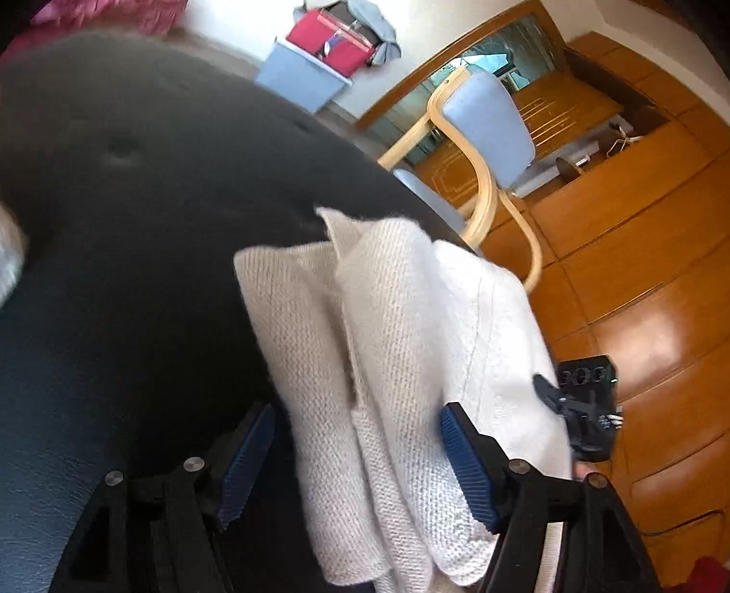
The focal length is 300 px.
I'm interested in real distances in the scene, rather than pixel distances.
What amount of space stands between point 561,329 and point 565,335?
3.3 cm

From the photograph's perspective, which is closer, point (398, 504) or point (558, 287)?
point (398, 504)

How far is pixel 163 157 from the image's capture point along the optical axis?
127 mm

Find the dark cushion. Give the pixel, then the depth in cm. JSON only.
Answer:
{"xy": [121, 278], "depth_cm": 8.9}

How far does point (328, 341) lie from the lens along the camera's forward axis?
12.6cm

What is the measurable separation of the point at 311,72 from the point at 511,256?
1630 mm

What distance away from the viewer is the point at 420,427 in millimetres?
109

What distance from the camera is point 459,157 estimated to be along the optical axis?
2.37 m

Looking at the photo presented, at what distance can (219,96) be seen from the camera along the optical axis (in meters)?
0.19

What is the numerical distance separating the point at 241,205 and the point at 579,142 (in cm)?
239.9

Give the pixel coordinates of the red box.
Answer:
[334,39]

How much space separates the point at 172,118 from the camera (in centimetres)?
14.3

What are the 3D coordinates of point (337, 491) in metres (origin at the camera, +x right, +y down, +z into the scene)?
(-0.010, 0.077, 0.099)

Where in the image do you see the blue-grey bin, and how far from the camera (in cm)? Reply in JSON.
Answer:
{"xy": [298, 83], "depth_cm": 149.9}

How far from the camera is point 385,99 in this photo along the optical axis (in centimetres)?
197.9

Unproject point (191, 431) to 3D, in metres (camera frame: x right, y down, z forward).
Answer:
(-0.063, 0.048, 0.086)

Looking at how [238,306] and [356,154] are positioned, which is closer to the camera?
[238,306]

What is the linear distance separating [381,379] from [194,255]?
101 millimetres

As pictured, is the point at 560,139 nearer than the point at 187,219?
No

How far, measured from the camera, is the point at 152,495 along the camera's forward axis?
51 mm
